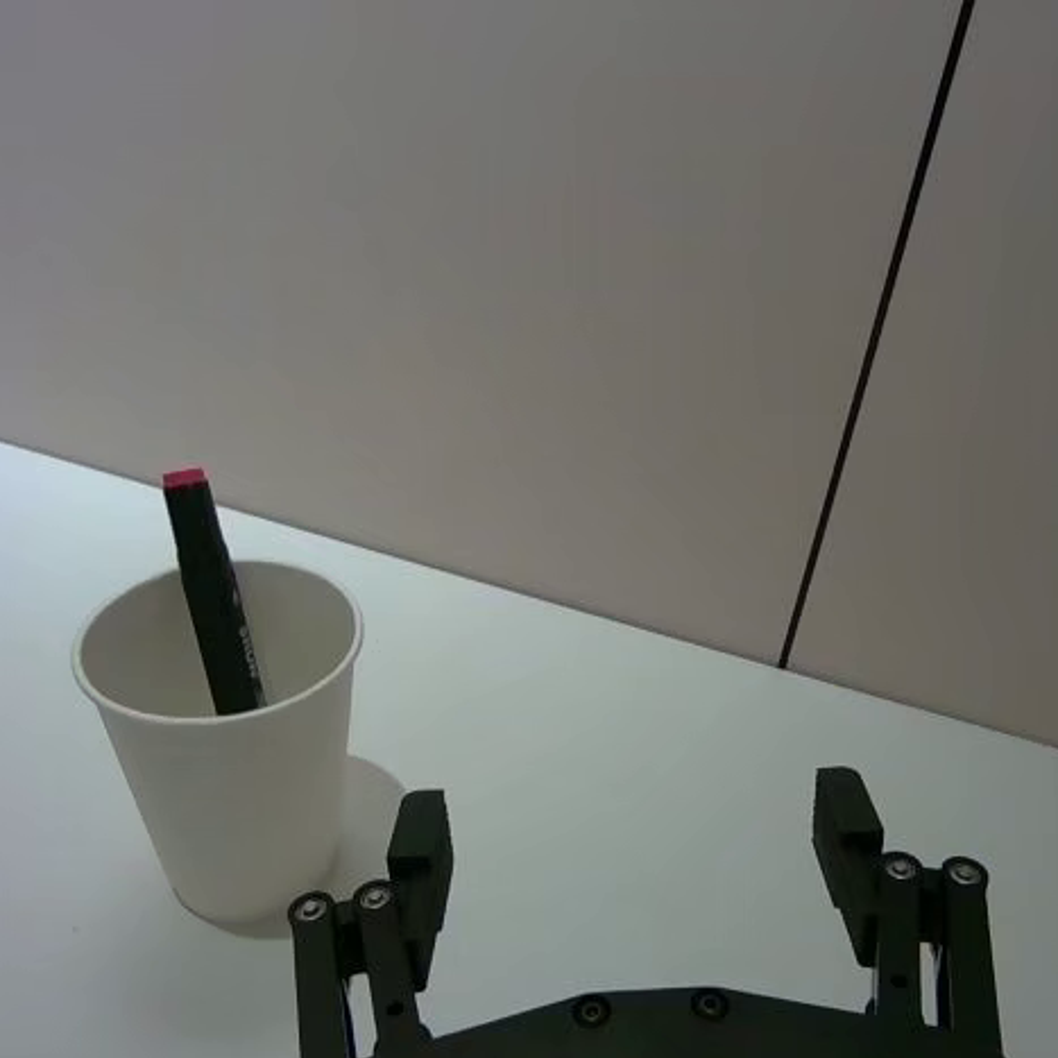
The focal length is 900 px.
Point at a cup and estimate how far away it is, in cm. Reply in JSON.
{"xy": [236, 794], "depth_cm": 28.0}
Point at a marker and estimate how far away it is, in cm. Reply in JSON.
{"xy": [211, 587], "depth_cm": 31.3}
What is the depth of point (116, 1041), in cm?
29.1
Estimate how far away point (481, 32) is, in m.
0.386
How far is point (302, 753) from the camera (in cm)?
28.6
